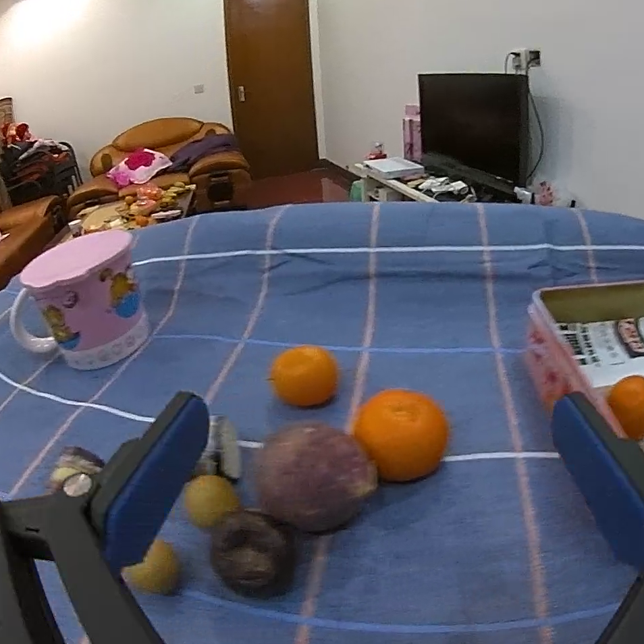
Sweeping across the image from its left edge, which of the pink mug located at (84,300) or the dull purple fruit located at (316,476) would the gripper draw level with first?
The pink mug.
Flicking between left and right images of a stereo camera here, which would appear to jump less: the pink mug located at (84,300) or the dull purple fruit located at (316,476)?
The pink mug.
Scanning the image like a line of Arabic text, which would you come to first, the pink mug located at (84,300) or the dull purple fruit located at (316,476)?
The dull purple fruit.
